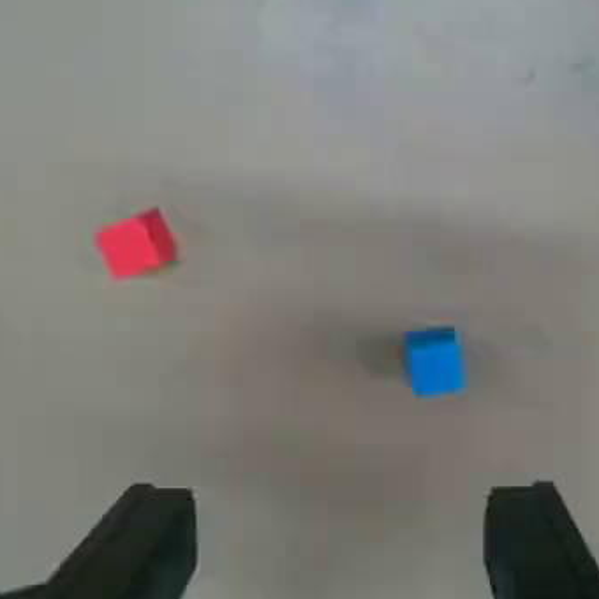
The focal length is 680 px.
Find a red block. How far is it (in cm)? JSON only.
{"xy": [134, 245], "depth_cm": 44.6}
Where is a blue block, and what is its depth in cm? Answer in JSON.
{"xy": [432, 360], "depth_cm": 46.4}
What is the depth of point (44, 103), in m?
0.45
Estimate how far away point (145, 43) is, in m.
0.44
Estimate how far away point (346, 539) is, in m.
0.54
